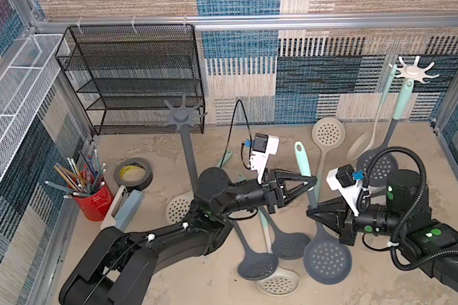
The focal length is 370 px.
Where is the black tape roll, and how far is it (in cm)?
(148, 171), 108.8 cm
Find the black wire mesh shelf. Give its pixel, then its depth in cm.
(127, 77), 110.2 cm
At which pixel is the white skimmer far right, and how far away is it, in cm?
(328, 133), 117.5 cm
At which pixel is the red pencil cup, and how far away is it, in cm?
(93, 198), 93.2 cm
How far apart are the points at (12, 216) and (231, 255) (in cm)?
53.4
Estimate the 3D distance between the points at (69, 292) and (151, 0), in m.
0.725
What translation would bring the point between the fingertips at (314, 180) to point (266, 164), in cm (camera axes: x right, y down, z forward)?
-9.5, -3.2, -1.5
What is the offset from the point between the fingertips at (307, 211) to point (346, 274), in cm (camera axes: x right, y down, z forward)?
8.4, 13.3, 1.3
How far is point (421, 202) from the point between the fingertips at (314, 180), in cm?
19.6
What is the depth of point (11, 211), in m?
0.866
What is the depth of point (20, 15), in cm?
90.7
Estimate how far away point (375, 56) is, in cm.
107.7
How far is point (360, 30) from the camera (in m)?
1.006
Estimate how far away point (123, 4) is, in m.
0.923
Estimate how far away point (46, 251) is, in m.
1.004
